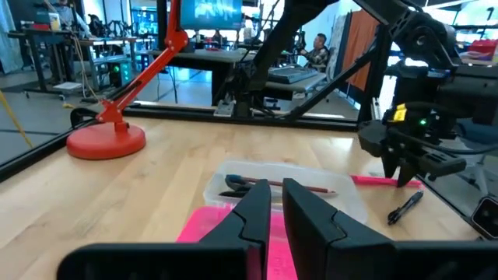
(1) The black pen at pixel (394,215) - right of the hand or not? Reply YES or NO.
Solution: YES
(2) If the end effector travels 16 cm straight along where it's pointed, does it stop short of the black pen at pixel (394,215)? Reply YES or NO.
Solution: YES
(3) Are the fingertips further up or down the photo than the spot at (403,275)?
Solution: up
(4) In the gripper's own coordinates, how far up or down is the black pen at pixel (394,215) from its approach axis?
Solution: down: 18.1 cm
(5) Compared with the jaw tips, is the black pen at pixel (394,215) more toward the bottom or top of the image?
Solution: bottom
